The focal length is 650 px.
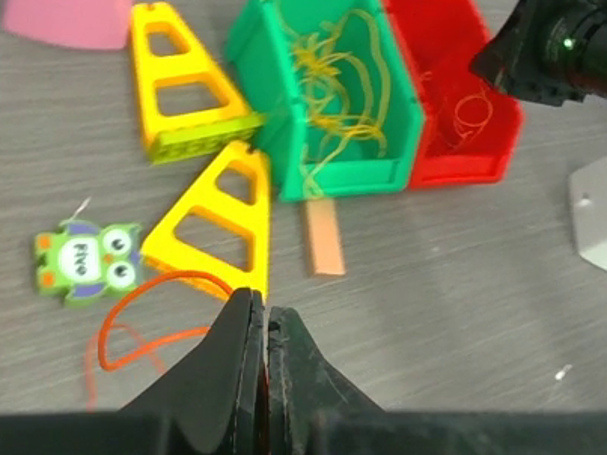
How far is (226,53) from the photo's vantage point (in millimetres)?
559

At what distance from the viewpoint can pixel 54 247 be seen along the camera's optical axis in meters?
0.410

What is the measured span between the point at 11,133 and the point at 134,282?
0.454 feet

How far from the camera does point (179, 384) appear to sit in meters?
0.089

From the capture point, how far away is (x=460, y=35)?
24.98 inches

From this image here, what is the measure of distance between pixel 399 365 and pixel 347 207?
13.9 cm

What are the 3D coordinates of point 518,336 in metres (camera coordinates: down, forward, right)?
(0.099, 0.594, 0.194)

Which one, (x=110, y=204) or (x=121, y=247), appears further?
(x=110, y=204)

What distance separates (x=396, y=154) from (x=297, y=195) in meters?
0.099

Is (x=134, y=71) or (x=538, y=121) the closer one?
(x=134, y=71)

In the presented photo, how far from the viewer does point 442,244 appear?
59.4cm

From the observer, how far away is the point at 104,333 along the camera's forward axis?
1.380 feet

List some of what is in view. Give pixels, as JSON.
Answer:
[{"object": "orange-red cable", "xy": [145, 317]}]

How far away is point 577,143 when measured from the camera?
756 mm

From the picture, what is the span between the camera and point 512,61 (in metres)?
0.486

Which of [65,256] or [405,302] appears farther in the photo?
[405,302]

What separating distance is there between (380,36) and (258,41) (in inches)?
4.25

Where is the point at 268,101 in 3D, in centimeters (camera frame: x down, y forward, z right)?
(-9.7, 50.7, -2.7)
